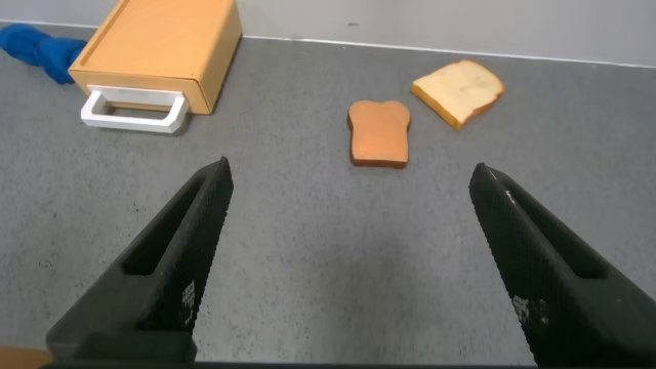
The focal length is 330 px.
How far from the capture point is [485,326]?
38.0 centimetres

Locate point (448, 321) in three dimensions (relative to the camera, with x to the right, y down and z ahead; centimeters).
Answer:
(14.2, 15.3, 38.2)

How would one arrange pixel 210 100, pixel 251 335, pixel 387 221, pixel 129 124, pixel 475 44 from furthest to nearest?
pixel 475 44
pixel 210 100
pixel 129 124
pixel 387 221
pixel 251 335

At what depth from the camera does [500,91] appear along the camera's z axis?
54.3 centimetres

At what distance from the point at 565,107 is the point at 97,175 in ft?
2.452

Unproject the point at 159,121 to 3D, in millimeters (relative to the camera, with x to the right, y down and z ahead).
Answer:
(-240, -97, 478)

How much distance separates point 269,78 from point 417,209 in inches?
13.43

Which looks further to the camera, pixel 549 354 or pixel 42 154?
pixel 42 154

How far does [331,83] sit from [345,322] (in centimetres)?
39.0

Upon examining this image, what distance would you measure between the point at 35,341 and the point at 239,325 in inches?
8.98

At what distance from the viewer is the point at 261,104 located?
0.552 m

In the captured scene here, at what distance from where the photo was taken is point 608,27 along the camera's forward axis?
0.558m

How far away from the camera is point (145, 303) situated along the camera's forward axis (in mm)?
69

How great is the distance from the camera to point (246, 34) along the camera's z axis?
0.639 m

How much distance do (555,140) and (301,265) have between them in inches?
17.24

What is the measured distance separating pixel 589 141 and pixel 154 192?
0.663m

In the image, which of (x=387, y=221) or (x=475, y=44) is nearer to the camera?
(x=387, y=221)

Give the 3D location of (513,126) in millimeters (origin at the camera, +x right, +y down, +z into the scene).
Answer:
(302, -99, 532)

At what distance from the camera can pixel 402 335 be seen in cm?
37.4

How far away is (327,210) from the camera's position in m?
0.454

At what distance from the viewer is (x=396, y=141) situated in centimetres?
48.7

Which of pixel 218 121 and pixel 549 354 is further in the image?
pixel 218 121

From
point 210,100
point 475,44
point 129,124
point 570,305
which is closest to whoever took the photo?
point 570,305
